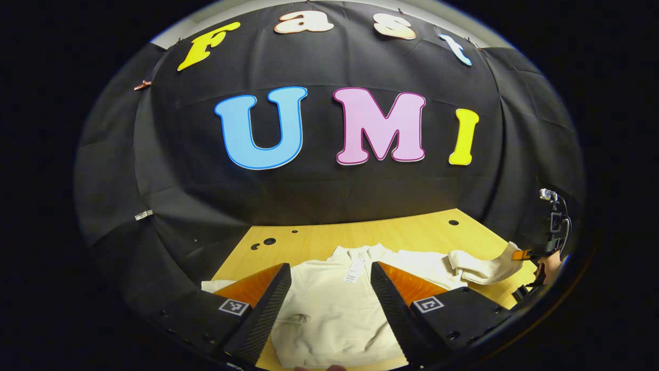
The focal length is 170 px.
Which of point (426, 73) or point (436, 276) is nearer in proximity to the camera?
point (436, 276)

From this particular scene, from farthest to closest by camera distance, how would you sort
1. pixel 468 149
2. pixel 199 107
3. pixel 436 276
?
pixel 468 149
pixel 199 107
pixel 436 276

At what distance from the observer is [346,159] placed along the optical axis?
594 millimetres

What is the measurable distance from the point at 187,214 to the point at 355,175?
30.14 inches

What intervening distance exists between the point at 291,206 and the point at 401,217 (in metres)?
0.510

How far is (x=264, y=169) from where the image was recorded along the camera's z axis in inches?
23.20

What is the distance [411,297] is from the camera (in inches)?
2.98

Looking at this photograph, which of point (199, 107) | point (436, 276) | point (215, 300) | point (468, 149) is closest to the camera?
point (215, 300)

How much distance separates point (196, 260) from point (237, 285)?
80.1 centimetres

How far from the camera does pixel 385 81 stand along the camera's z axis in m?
0.488

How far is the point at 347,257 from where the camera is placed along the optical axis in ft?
1.703

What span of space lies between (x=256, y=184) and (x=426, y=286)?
640 mm

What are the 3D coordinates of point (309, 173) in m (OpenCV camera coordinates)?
(-0.072, -0.048, 0.615)

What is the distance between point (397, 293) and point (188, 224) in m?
0.847

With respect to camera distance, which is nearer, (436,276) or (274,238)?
(436,276)

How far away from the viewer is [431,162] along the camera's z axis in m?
0.619

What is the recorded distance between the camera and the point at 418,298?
2.81 inches

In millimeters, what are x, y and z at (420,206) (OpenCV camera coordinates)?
(427, 112, 721)

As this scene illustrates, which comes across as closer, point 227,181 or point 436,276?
point 436,276

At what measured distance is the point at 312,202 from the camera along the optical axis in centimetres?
68.3

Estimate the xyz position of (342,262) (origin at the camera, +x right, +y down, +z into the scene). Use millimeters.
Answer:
(43, 278, 499)

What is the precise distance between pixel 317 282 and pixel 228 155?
22.47 inches

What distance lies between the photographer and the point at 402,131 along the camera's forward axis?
21.90 inches
